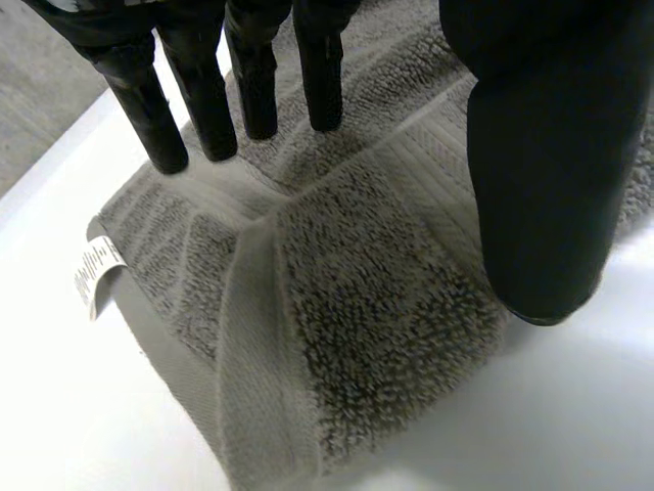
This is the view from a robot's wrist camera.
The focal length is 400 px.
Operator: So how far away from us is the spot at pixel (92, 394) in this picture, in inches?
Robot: 8.0 inches
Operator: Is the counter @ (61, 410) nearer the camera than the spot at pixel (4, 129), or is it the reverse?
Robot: the counter @ (61, 410)
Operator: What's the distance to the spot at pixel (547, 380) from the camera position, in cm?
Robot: 12.1 centimeters
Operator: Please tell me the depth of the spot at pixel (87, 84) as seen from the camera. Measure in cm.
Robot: 64.8 centimeters
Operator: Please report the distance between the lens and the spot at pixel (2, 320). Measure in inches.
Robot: 12.4 inches
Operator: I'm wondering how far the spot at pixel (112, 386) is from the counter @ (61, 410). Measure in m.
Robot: 0.040 meters
